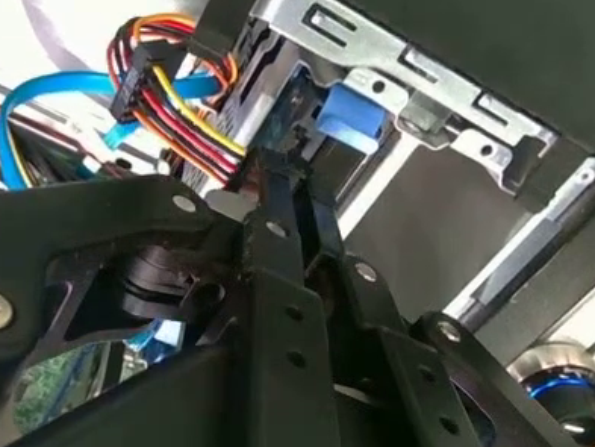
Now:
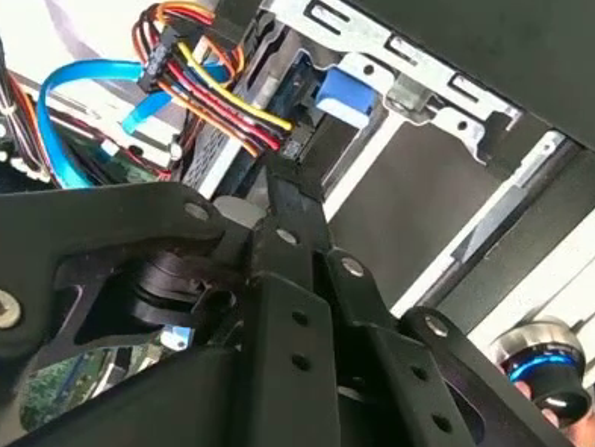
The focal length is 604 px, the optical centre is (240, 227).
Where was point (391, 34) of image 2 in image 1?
[406, 46]
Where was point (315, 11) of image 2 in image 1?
[316, 18]
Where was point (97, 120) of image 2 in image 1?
[78, 134]
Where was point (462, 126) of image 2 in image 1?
[486, 151]
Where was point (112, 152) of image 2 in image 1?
[94, 168]
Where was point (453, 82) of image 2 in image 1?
[478, 102]
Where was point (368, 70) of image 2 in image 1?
[378, 87]
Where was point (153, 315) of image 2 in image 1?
moved
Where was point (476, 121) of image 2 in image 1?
[502, 146]
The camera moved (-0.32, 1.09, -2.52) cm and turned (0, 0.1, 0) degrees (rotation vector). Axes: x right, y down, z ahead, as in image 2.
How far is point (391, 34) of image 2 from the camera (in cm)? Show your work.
Match in image 1: (406, 46)
Lens distortion: small
Corrected for the turn = (406, 46) rotated by (0, -0.1, 0) degrees = (405, 46)
Parallax in x = 405 - 391 = 14 px
Pixels from centre = 405 - 240 = 165 px
Depth = (focal length * move right - pixels from centre * move ahead) / parallax = (604 * (-0.32) - 165 * (-2.52)) / 14 = (-193.28 - (-415.8)) / 14 = 222.52 / 14 = 15.9 cm
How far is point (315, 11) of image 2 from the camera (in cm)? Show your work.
Match in image 1: (316, 18)
Lens distortion: small
Corrected for the turn = (316, 18) rotated by (0, -0.1, 0) degrees = (315, 18)
Parallax in y = 18 - 11 = 7 px, too small to triangulate
Depth by eye: about 15.7 cm
